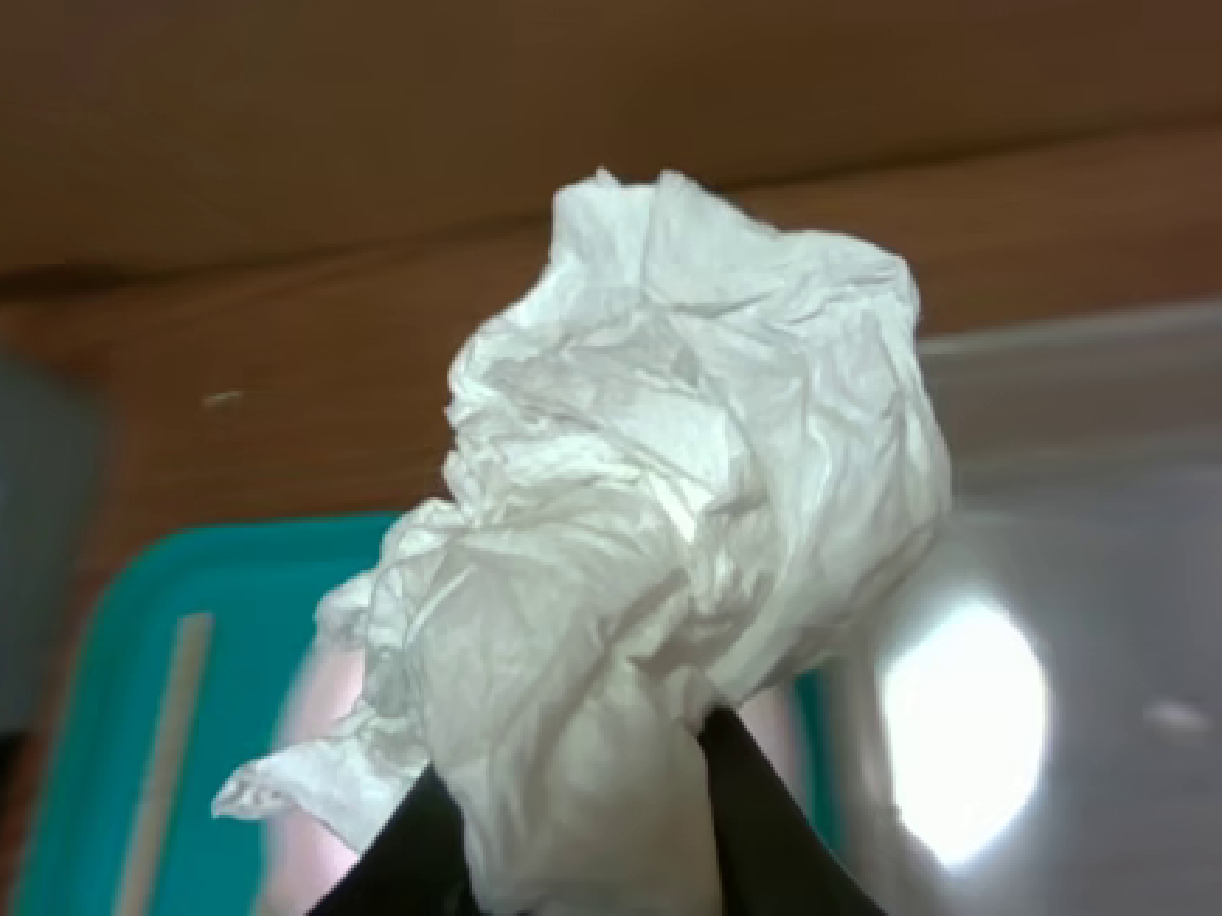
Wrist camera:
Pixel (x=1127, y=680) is 0 cm above the tabletop.
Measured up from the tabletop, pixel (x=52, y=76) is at 14 cm.
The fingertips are 24 cm off the tabletop.
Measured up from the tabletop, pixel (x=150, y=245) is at 3 cm.
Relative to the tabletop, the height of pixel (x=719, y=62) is 8 cm.
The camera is 33 cm above the tabletop.
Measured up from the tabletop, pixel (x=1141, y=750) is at 0 cm.
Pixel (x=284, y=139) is 8 cm above the tabletop.
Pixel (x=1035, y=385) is 5 cm above the tabletop.
